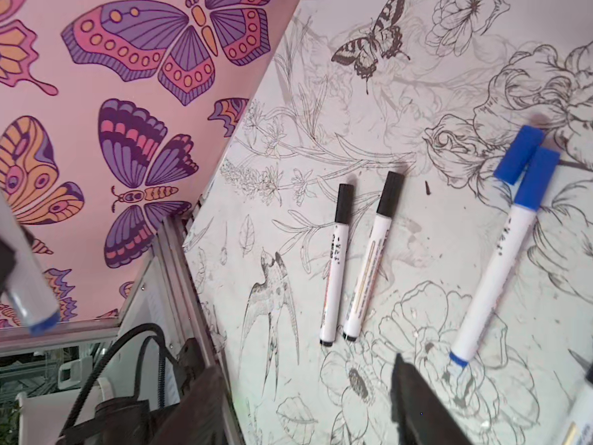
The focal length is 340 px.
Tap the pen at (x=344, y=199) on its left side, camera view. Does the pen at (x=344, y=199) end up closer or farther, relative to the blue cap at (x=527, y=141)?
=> closer
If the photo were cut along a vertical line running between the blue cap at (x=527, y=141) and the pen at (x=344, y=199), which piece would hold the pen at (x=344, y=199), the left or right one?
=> left
